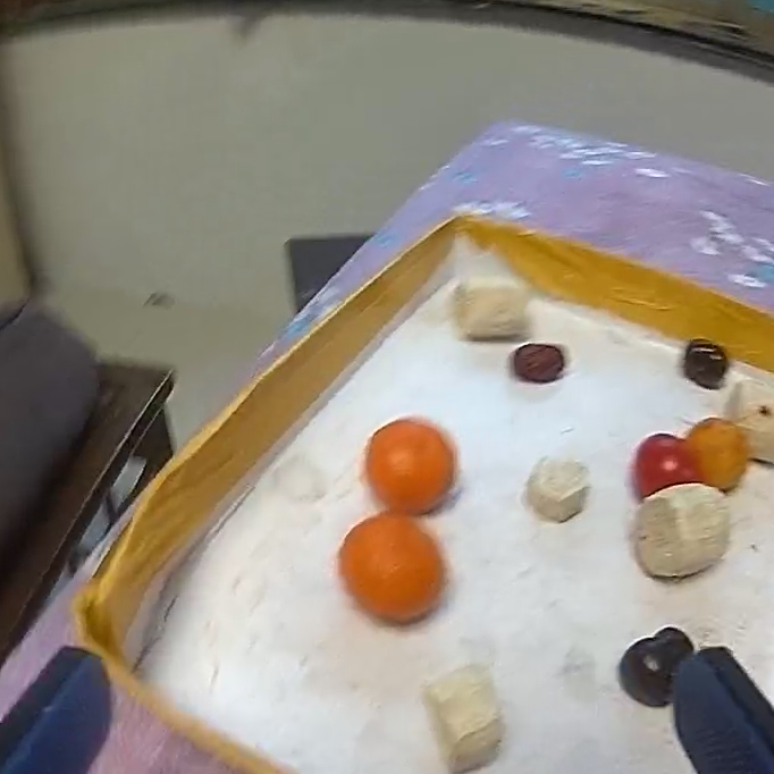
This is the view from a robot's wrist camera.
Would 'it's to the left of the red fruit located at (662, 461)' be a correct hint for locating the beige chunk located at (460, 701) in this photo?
Yes
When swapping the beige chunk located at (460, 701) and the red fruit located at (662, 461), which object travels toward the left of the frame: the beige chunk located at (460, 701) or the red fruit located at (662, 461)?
The red fruit
